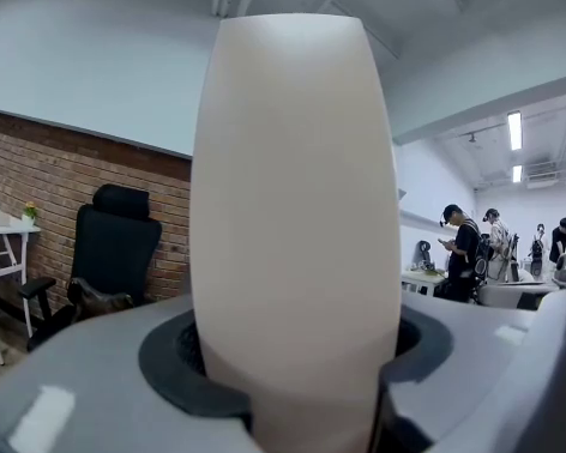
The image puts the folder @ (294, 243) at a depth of 0.056 m.
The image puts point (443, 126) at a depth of 1.135 m.
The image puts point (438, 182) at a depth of 2.389 m.
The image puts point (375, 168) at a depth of 0.053 m.
